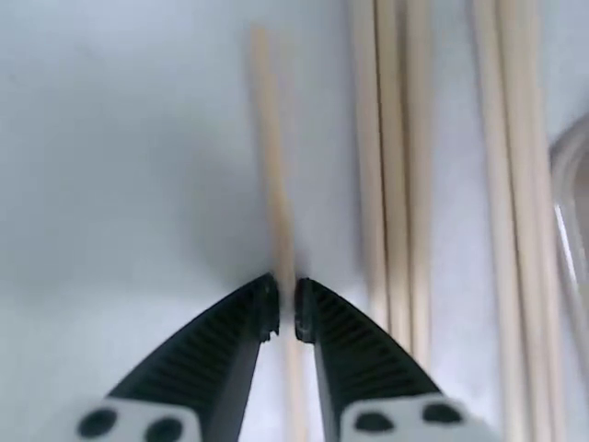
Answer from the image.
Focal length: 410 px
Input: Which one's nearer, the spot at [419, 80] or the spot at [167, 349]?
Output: The spot at [167, 349]
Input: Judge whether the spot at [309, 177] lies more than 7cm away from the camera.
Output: Yes
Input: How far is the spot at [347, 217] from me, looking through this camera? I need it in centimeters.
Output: 13.1cm
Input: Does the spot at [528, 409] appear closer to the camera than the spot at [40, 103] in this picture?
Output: No
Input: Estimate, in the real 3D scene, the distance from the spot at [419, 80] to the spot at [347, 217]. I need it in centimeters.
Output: 4.5cm
